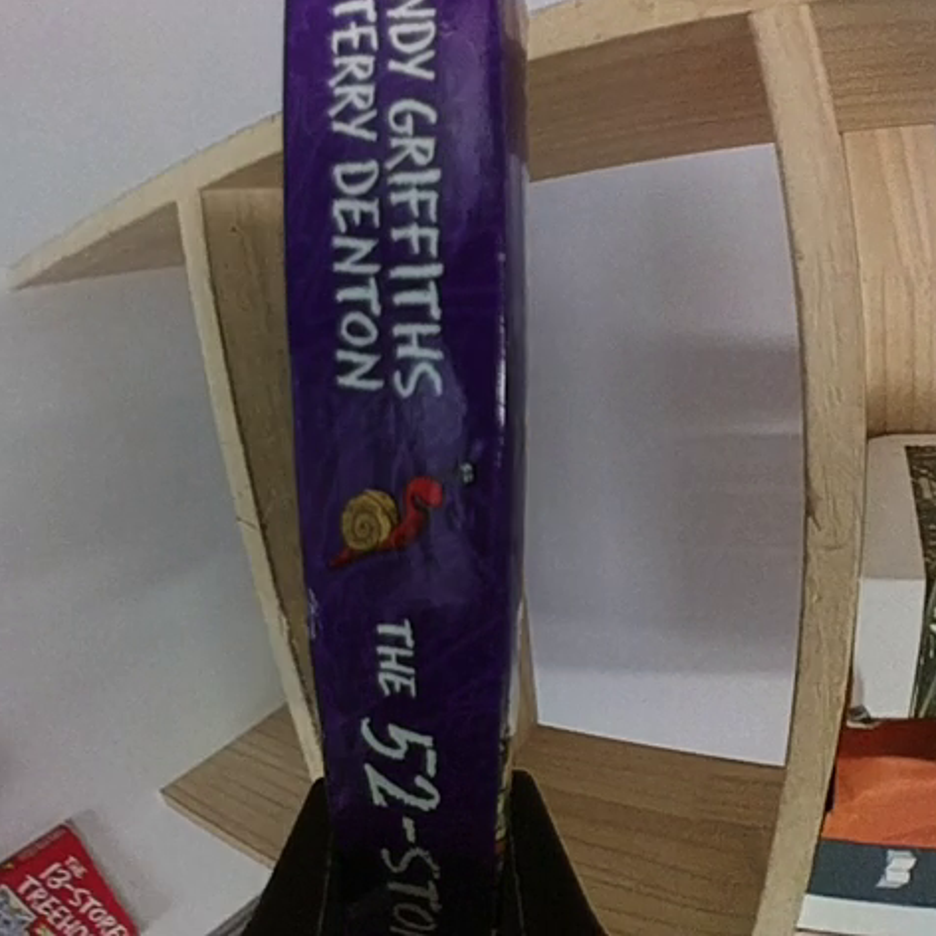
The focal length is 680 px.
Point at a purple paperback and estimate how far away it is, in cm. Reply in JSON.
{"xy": [403, 381], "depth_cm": 6.2}
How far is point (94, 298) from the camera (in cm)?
41.3
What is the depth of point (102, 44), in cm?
39.2
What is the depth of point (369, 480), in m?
0.064
